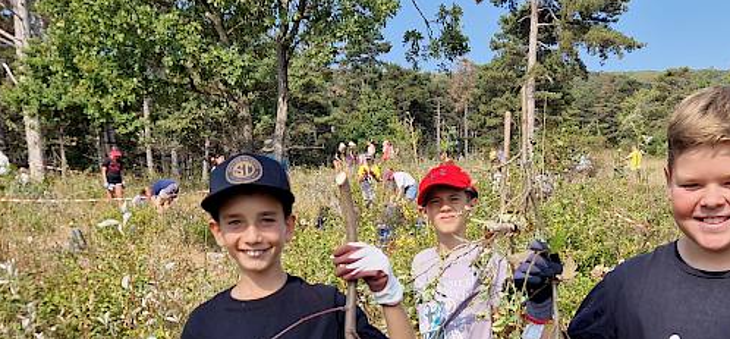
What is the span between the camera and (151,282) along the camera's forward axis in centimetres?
449

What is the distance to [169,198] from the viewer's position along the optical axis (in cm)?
1049

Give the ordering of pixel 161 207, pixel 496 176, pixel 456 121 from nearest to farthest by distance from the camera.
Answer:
pixel 496 176 < pixel 161 207 < pixel 456 121

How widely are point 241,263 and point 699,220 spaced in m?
1.27

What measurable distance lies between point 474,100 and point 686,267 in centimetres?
4844

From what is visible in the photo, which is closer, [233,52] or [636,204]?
[636,204]

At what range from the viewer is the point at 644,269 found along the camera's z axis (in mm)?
1353

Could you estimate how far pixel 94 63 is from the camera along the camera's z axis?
11183mm

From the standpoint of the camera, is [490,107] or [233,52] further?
[490,107]

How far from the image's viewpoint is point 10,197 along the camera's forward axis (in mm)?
8285

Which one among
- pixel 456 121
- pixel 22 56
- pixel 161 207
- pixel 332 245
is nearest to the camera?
pixel 332 245

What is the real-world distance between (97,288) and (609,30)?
22.5 meters

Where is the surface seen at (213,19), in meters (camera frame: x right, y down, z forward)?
(-3.14, -3.17, 12.28)

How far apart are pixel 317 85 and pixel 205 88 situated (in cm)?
2618

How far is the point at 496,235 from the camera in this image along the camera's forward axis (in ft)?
4.84

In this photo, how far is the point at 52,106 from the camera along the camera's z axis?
42.9ft

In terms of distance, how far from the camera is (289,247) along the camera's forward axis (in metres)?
6.56

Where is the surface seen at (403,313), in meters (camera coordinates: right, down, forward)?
(0.12, 0.41, 1.58)

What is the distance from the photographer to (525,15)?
24687 mm

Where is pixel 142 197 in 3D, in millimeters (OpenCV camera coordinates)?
(-3894, 498, 10525)

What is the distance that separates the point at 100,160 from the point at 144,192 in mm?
23756

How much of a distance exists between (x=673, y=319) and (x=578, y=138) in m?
4.61

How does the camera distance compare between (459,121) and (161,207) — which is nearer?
(161,207)
